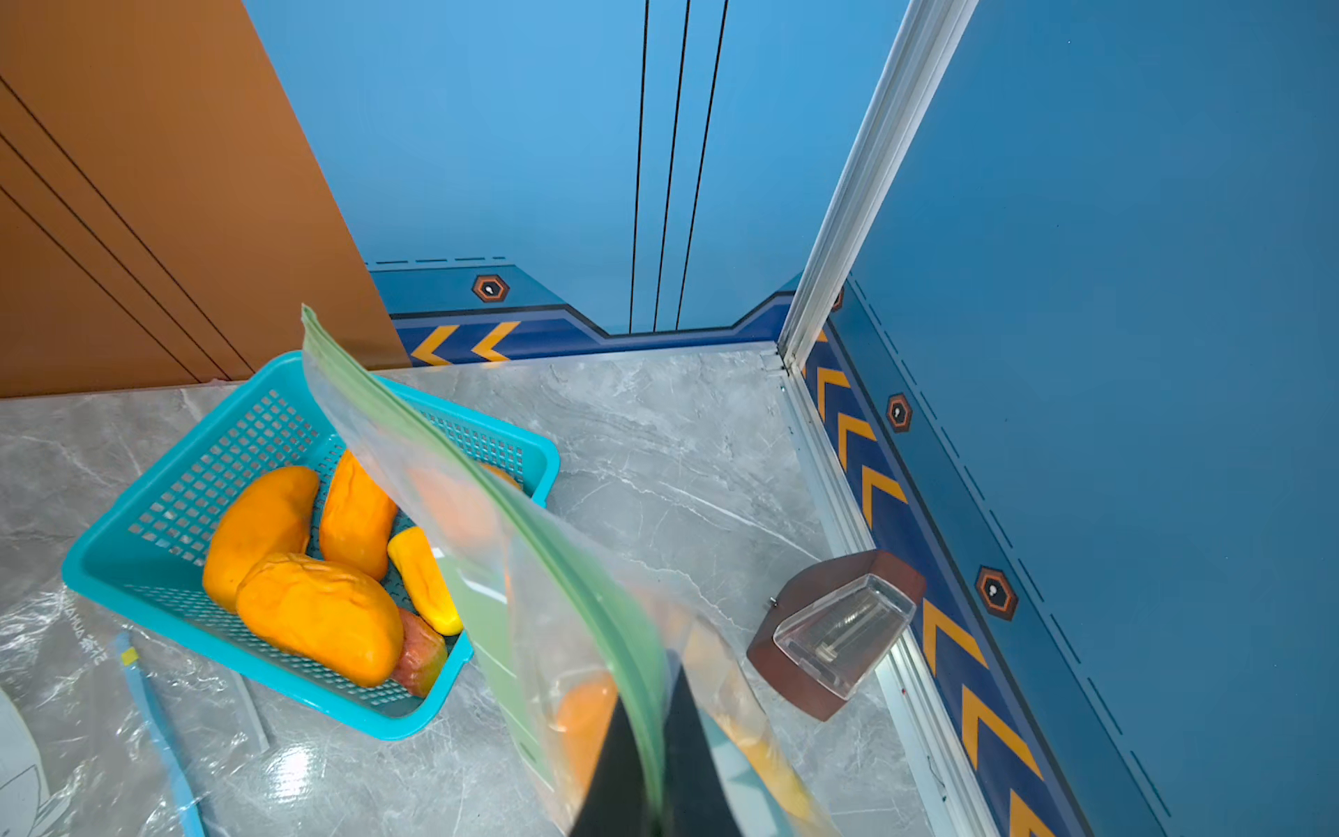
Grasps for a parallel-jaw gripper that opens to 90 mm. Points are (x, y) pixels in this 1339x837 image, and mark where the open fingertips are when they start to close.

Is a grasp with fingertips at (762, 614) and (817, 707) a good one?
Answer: No

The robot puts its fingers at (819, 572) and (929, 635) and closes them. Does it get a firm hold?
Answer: Yes

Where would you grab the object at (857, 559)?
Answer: [[841, 551], [912, 648]]

